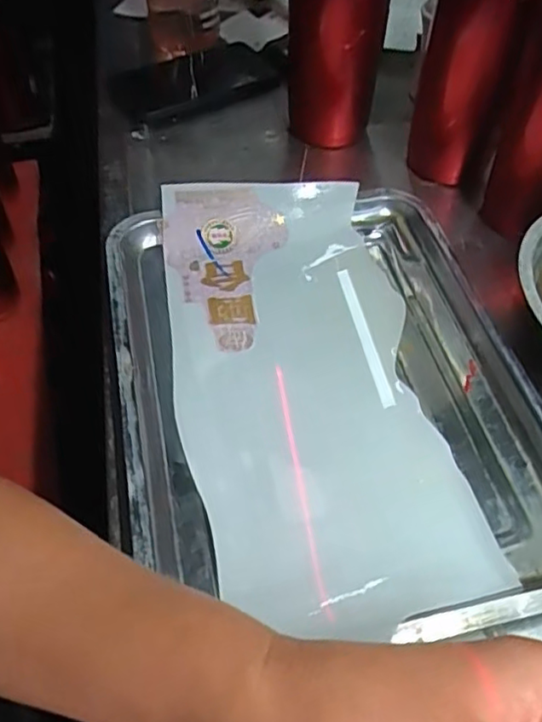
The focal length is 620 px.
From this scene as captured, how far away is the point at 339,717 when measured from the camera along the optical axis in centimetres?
16.2

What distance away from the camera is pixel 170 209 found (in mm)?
486

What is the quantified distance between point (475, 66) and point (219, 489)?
40.6 cm

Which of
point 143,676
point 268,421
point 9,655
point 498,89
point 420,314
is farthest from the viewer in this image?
point 498,89

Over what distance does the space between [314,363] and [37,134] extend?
0.747m

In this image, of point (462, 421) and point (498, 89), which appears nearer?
point (462, 421)

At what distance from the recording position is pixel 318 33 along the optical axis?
552 millimetres

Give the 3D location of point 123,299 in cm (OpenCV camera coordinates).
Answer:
(-10.0, -4.2, 43.2)

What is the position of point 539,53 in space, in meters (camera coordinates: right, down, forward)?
(0.199, -0.227, 0.448)

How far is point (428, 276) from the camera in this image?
47.3 centimetres

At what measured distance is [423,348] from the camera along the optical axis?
43.3 cm

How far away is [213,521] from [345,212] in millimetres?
275

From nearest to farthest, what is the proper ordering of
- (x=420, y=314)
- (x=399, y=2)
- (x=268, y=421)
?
(x=268, y=421) < (x=420, y=314) < (x=399, y=2)

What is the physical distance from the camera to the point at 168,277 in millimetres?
471

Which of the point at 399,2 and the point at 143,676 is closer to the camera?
the point at 143,676

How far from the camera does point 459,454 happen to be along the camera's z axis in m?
0.377

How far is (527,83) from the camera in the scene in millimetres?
467

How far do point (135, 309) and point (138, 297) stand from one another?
0.019 meters

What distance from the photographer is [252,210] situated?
1.619ft

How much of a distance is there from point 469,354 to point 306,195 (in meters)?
0.188

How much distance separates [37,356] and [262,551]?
479 mm

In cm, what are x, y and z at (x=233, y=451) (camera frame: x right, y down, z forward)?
(-2.2, 5.5, 37.3)

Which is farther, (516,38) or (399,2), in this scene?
(399,2)
